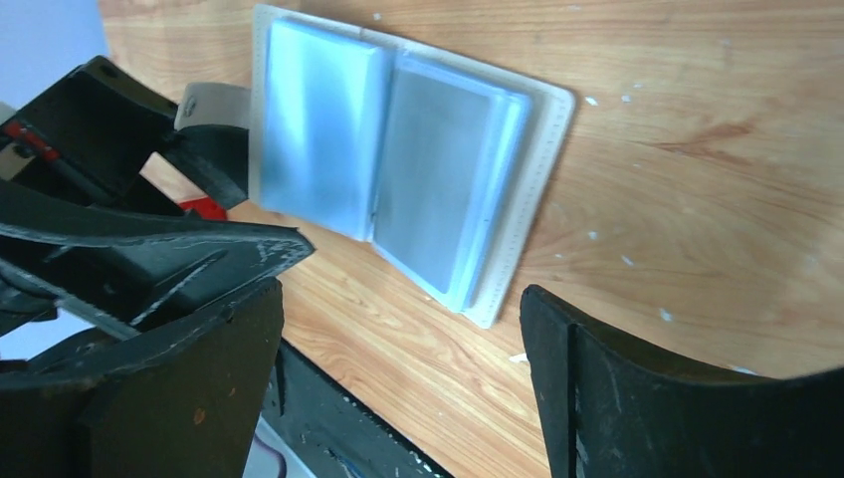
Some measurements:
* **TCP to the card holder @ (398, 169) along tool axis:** 6.4 centimeters.
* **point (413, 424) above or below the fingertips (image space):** Below.
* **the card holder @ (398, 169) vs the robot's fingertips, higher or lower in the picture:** Higher.
